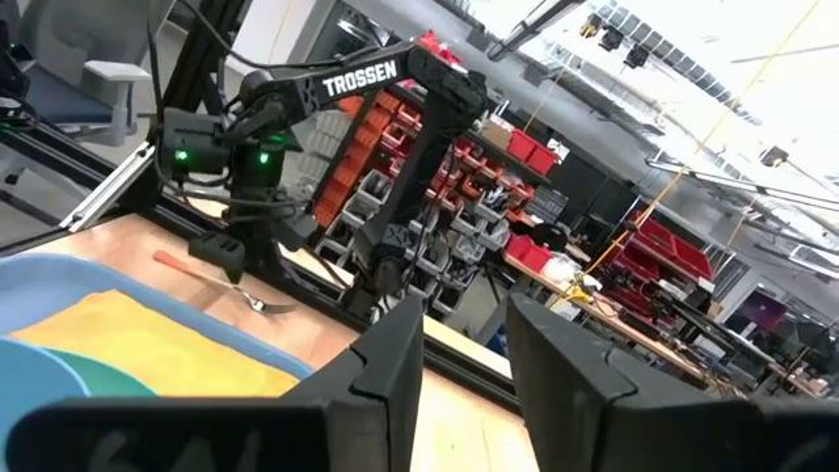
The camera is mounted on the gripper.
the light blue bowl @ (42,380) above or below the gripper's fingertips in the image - below
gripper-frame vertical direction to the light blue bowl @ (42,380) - down
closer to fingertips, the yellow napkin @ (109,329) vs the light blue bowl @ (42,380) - the light blue bowl
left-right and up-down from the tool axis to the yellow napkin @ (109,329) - 31.6 cm to the left, then 17.1 cm down
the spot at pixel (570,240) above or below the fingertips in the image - above
